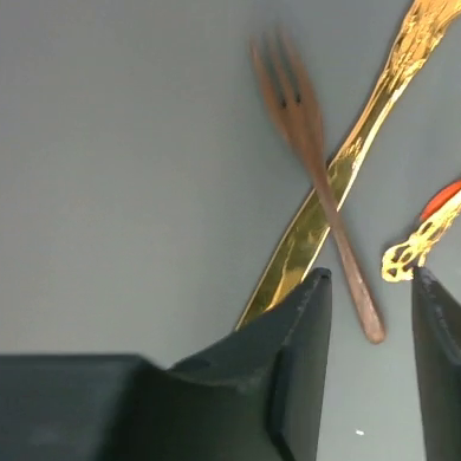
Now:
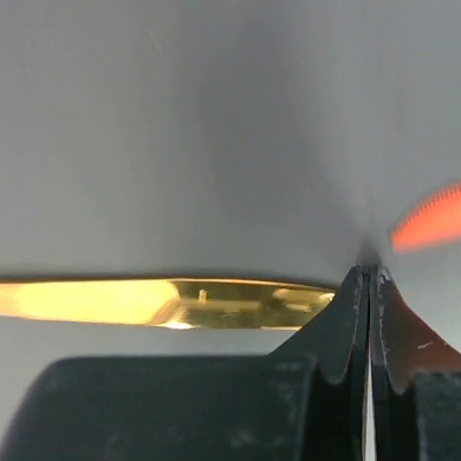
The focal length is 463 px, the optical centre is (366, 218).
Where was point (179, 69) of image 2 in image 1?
[305, 52]
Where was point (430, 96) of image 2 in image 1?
[441, 87]
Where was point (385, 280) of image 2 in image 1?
on the gripper
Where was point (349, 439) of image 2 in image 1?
on the gripper
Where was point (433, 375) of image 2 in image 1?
on the gripper
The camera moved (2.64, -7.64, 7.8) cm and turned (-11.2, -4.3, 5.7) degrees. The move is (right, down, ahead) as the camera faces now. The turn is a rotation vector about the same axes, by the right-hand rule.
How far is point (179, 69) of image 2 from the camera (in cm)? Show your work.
Match in image 1: (305, 52)
Lens distortion: small
With the camera's turn undone = (305, 52) rotated by (11.2, 4.3, -5.7) degrees = (314, -51)
Parallax in x = 314 - 179 = 135 px
Pixels from centre = 314 - 366 = -52 px
Depth = (focal length * move right - pixels from centre * move ahead) / parallax = (463 * 2.64 - (-52) * 7.8) / 135 = (1222.32 - (-405.6)) / 135 = 1627.92 / 135 = 12.1 cm
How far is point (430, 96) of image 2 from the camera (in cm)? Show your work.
Match in image 1: (441, 87)
Lens distortion: small
With the camera's turn undone = (441, 87) rotated by (11.2, 4.3, -5.7) degrees = (465, -30)
Parallax in y = -30 - 96 = -126 px
Pixels from centre = -30 - 218 = -248 px
Depth = (focal length * move down - pixels from centre * move ahead) / parallax = (463 * (-7.64) - (-248) * 7.8) / (-126) = (-3537.32 - (-1934.4)) / (-126) = -1602.92 / (-126) = 12.7 cm
